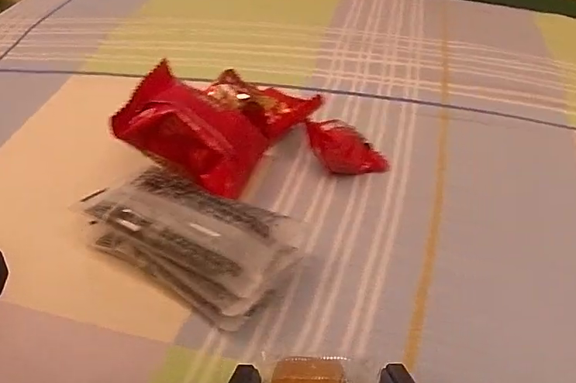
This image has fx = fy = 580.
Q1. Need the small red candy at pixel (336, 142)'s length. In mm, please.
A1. I'd say 33 mm.

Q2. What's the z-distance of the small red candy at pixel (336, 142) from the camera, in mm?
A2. The camera is 247 mm from the small red candy at pixel (336, 142).

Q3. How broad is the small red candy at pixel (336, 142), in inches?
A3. It measures about 0.8 in.

